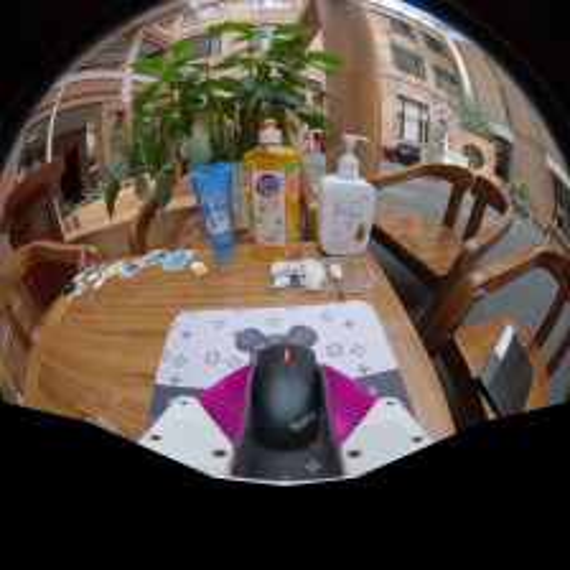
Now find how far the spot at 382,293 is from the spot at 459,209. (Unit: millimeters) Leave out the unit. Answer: 1057
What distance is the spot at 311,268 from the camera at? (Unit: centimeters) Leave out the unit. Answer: 32.5
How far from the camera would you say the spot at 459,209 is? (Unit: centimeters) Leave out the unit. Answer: 85.8
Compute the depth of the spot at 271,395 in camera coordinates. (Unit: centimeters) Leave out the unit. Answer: 11.5
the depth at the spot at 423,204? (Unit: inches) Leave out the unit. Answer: 92.4
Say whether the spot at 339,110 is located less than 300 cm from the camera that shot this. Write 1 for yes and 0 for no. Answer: 1
